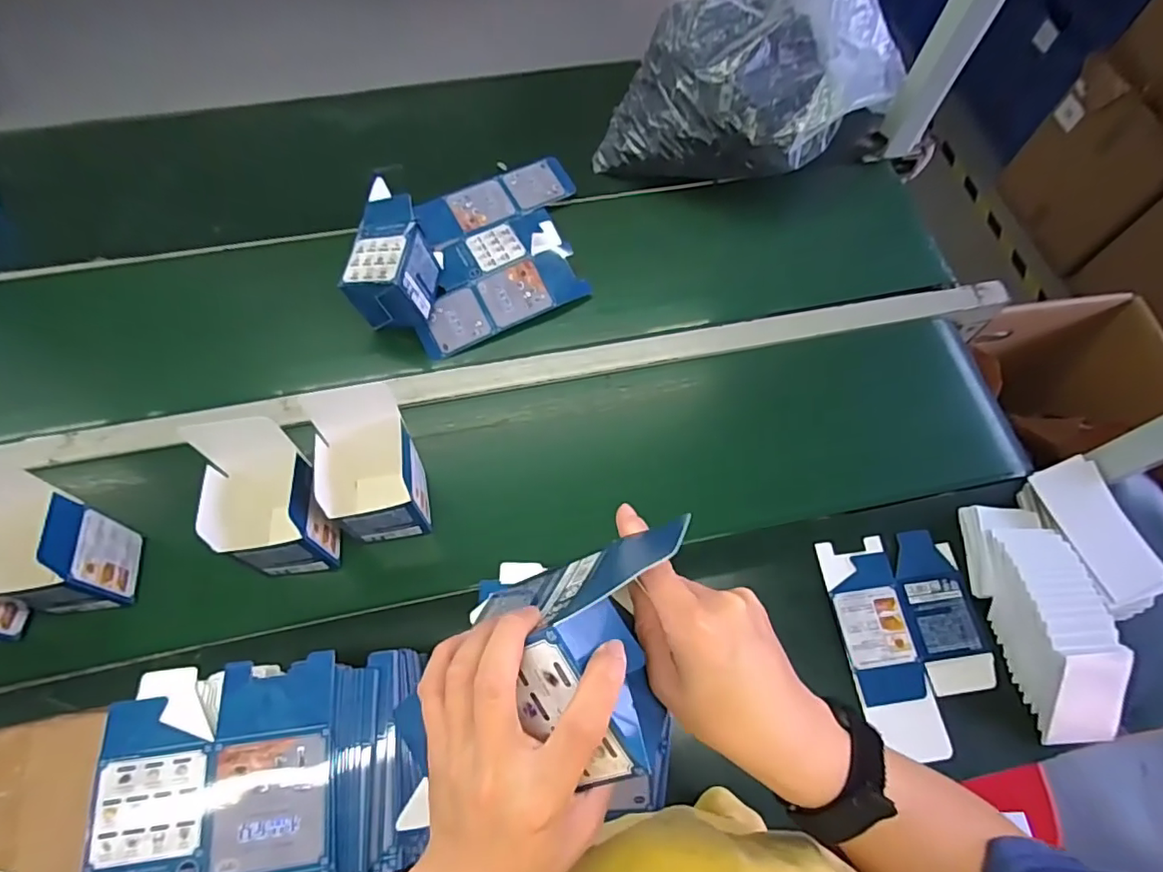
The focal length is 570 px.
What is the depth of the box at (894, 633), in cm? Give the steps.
Opposite edges: (878, 536), (944, 761)
Physical span ≈ 26.4 cm
Apparent span = √((944 − 878)² + (761 − 536)²) = 234 px
Distance from the camera = focal length × physical span ÷ apparent span = 570 × 26.4 ÷ 234 = 64.3 cm
